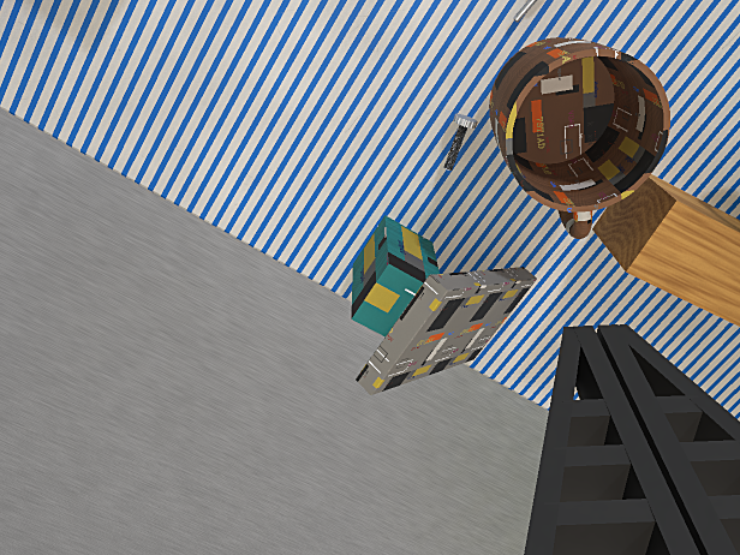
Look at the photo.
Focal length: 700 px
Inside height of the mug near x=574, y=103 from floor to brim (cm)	6.9 cm
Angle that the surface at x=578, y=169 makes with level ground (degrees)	86°
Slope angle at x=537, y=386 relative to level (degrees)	0°
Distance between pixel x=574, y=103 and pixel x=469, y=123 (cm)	6.5 cm
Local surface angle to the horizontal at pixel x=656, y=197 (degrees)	90°
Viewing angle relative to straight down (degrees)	26°
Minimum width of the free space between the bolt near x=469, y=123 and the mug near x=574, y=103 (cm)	0.8 cm
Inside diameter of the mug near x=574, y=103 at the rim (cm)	7.7 cm
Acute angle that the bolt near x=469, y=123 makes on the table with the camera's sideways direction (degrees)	73°
